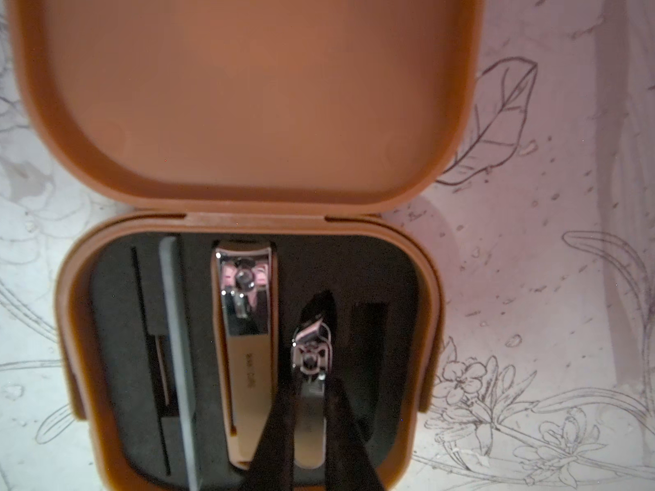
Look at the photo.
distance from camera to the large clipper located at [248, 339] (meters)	0.082
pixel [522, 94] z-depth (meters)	0.089
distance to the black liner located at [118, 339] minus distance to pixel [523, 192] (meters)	-0.020
